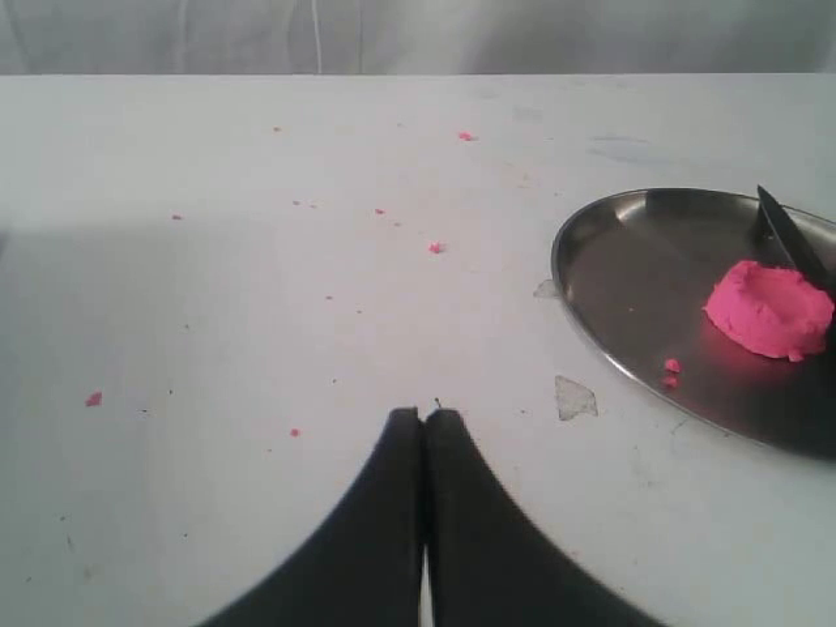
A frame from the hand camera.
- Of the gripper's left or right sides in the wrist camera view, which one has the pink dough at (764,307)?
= right
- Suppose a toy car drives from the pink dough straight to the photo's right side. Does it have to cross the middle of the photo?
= no
